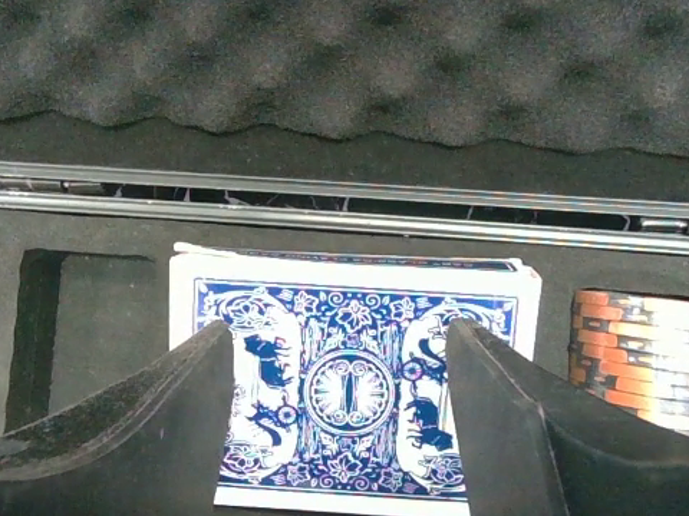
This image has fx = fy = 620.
Question: Could you check if the surface at column 128, row 442 is closer to the camera than 18 centimetres?
Answer: yes

Question: How far is the surface at column 201, row 68 from where the picture was taken?
Answer: 16.4 centimetres

Question: Check whether the distance from the camera to the surface at column 503, row 257 is below 20 centimetres.
Answer: yes

Question: Estimate the distance from the camera to the surface at column 600, row 101.
Answer: 15.8 centimetres

Question: What is the depth value of the surface at column 434, row 479?
Answer: 15.0 centimetres

